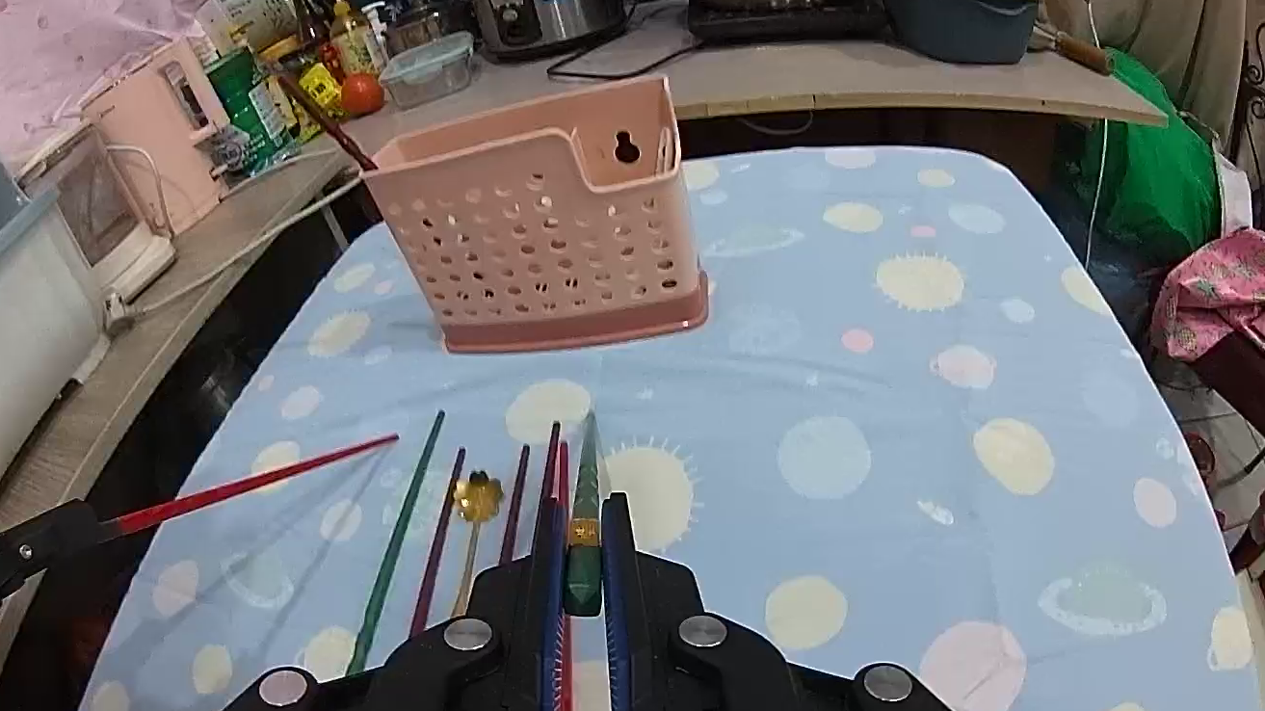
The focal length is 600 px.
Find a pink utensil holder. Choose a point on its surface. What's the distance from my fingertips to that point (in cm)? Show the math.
Where the fingertips would meet: pixel (590, 534), depth ≈ 12.9 cm
Pink utensil holder: pixel (540, 224), depth ≈ 33.0 cm
Forward = object depth - fingertip depth = 33.0 - 12.9 = 20.1 cm
Right of the fingertips ≈ -2.6 cm
Down from the fingertips ≈ -11.8 cm
Total distance = √(forward² + right² + down²) = √(20.1² + (-2.6)² + (-11.8)²) = 23.5 cm
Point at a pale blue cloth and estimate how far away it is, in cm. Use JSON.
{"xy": [819, 437], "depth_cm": 28.5}
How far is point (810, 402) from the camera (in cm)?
30.2
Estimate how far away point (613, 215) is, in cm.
32.4
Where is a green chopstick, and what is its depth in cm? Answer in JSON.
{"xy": [396, 541], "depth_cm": 30.7}
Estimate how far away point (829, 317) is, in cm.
34.5
